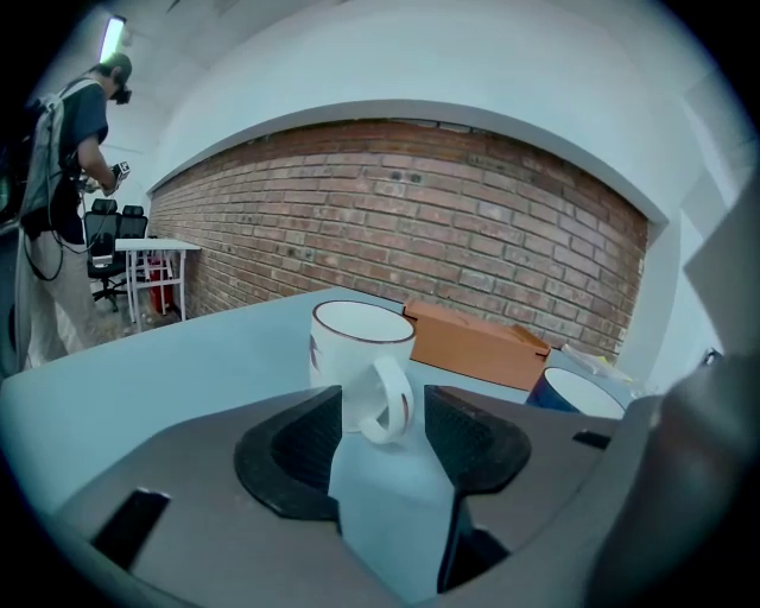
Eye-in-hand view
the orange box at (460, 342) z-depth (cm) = 24.3
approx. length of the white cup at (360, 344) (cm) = 10.6
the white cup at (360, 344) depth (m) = 0.106
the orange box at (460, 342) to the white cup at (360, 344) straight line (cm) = 18.8
